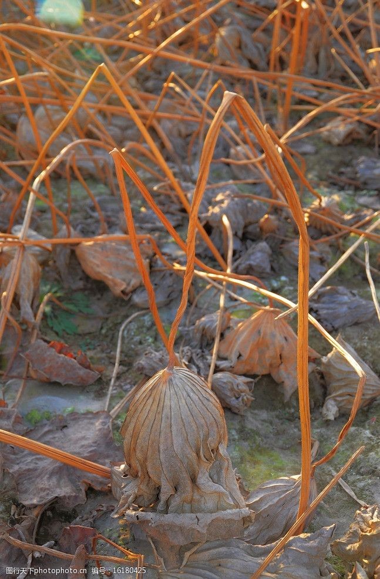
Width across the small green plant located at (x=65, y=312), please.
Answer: 0.10 meters
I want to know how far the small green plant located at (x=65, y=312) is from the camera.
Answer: 1.70 meters
